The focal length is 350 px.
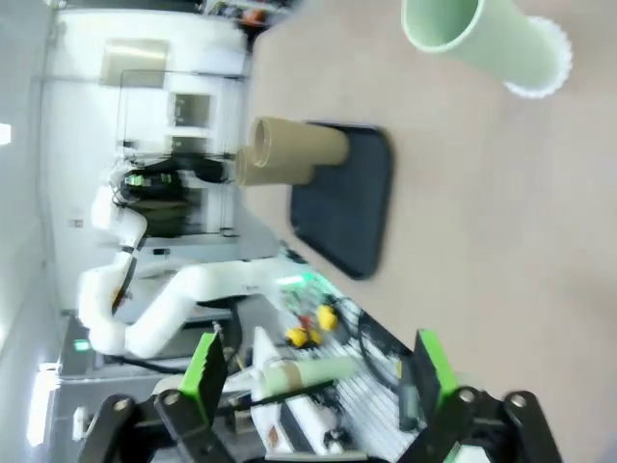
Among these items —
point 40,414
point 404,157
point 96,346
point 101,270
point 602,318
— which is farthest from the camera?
point 40,414

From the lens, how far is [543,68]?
25.1 centimetres

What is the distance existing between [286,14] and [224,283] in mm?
2781

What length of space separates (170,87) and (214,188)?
140.4 centimetres

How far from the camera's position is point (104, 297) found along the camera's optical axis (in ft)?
3.07

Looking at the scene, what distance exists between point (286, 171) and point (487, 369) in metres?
0.52

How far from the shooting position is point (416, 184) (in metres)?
0.47

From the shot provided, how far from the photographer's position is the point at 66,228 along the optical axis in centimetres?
353.3

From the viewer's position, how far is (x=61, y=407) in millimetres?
2642

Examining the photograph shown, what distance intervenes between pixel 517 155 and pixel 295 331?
33.95 inches

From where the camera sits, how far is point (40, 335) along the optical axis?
9.437 feet

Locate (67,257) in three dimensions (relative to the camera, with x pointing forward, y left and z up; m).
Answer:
(3.632, 3.034, -0.156)

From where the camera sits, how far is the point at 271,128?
53.2 cm

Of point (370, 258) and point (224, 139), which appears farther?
point (224, 139)

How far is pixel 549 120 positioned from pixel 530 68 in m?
0.07

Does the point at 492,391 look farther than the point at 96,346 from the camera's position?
No

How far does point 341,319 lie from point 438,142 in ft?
2.02

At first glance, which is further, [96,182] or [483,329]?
[96,182]

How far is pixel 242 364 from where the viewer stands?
347.9cm

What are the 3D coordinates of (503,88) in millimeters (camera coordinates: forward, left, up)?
(330, -221, 179)

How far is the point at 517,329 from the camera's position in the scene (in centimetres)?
34.0

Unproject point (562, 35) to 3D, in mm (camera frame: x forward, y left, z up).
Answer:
(247, -263, 219)

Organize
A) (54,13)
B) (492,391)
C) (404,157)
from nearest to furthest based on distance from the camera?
(492,391), (404,157), (54,13)
